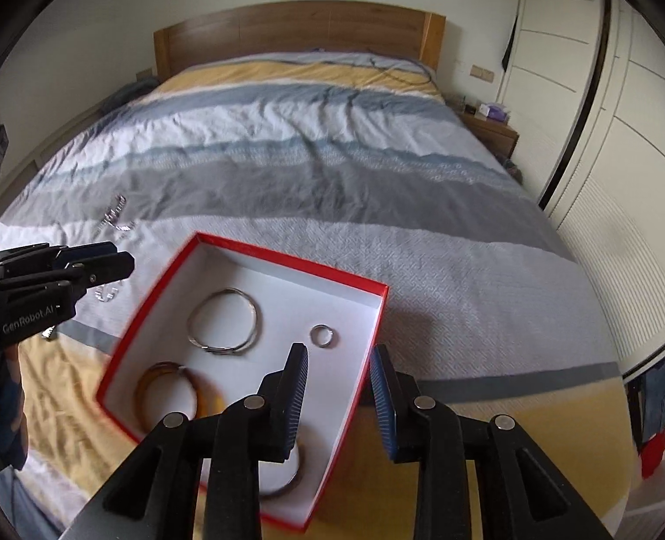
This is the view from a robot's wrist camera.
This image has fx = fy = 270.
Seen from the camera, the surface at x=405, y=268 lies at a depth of 27.5 cm.
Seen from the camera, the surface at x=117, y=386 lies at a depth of 16.8 cm.
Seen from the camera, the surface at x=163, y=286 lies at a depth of 22.5 cm.
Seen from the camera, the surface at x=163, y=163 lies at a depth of 44.1 cm.
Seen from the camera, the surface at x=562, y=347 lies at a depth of 21.1 cm.
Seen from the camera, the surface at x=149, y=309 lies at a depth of 21.0 cm.
